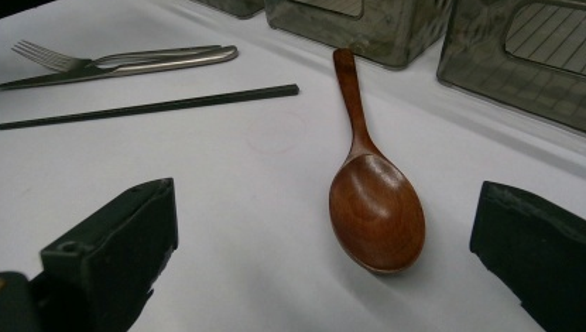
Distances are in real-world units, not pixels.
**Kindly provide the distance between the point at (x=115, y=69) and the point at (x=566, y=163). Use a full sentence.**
As the crow flies, the point at (x=115, y=69) to the point at (x=566, y=163) is 0.332 meters.

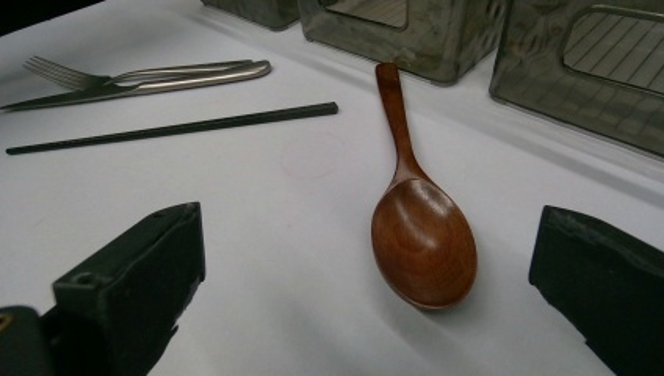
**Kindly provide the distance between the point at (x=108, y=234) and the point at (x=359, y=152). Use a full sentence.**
As the crow flies, the point at (x=108, y=234) to the point at (x=359, y=152) is 0.143 meters.

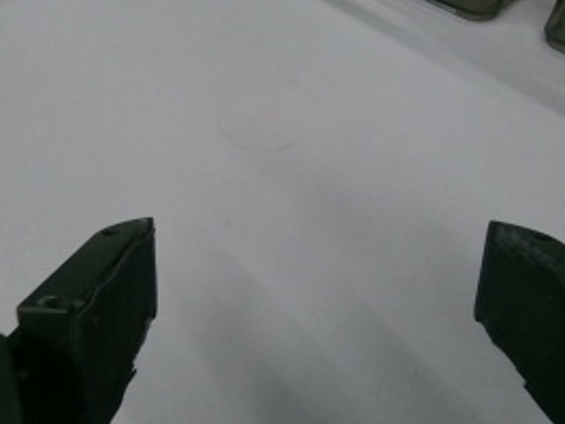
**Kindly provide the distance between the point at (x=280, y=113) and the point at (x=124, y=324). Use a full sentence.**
As the crow flies, the point at (x=280, y=113) to the point at (x=124, y=324) is 0.117 meters.

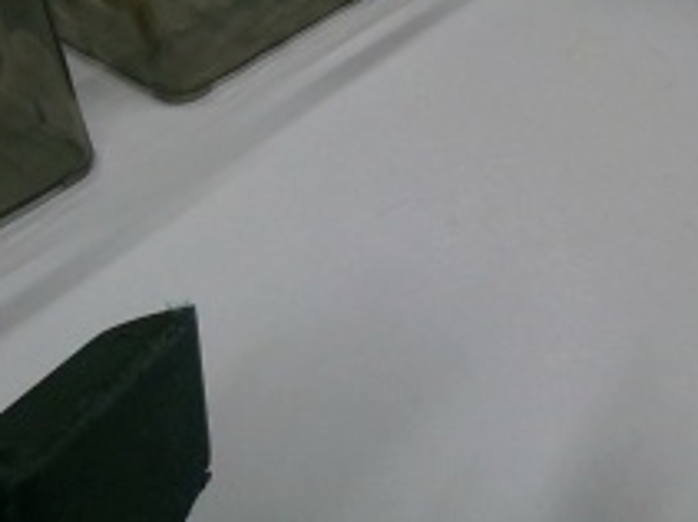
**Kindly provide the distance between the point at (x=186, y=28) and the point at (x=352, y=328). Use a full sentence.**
As the crow flies, the point at (x=186, y=28) to the point at (x=352, y=328) is 0.110 meters.

